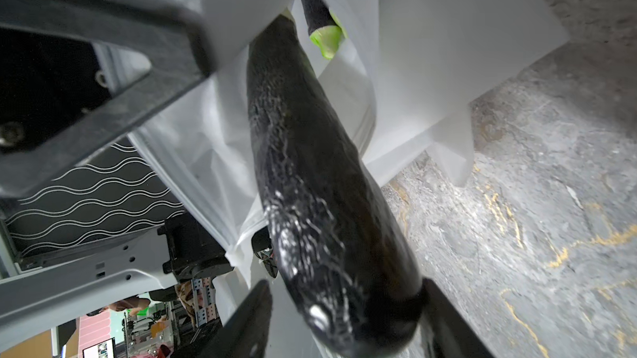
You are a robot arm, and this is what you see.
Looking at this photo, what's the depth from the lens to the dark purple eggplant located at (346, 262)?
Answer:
Approximately 2.8 inches
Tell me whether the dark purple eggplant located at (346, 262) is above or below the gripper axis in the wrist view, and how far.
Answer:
1.2 inches up
